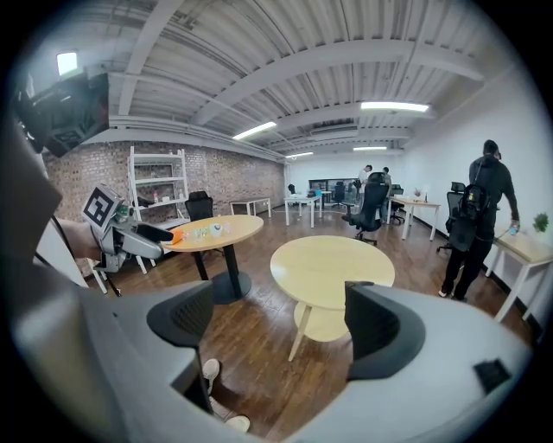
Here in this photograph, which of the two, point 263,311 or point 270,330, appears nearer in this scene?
point 270,330

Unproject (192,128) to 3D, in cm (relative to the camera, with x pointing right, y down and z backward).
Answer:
(-190.3, -200.6, -225.0)

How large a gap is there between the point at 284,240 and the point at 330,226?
1.402m

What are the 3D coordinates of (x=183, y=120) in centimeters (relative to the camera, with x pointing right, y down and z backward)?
(-230.0, -239.2, -231.8)

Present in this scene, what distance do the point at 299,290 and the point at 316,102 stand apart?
11.517 ft

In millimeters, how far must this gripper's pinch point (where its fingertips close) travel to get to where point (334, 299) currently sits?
374

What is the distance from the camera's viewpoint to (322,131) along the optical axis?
336.4 centimetres

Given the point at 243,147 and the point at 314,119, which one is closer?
the point at 314,119

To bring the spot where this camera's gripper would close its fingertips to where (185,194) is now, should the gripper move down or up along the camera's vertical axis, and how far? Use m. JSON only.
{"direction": "up", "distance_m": 0.553}

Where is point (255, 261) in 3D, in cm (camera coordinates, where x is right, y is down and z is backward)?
(-33.9, 65.1, -190.1)

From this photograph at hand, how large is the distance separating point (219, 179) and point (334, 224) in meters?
3.518

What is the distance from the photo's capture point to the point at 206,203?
7.430 feet

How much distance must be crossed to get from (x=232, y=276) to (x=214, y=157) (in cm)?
348.2

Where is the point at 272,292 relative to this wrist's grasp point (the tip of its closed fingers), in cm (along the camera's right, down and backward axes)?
(-4.8, 73.1, -117.9)

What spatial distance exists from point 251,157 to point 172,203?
10.965ft

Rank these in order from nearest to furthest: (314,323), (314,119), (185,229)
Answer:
(314,323)
(185,229)
(314,119)

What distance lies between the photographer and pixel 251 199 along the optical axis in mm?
4272

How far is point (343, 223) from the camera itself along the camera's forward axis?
11.099 feet

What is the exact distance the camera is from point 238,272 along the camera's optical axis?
1598mm

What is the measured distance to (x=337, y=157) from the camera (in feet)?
17.161

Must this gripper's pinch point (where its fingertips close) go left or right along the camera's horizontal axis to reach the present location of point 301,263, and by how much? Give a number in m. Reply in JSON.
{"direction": "right", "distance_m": 0.116}

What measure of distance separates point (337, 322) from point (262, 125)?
311.5cm

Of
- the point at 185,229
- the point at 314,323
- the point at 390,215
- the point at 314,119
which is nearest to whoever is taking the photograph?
the point at 314,323

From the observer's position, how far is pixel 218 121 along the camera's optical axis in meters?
2.754

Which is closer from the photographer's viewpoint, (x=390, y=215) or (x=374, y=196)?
(x=374, y=196)

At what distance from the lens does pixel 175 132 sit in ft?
7.372

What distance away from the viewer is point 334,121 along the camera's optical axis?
310.3 cm
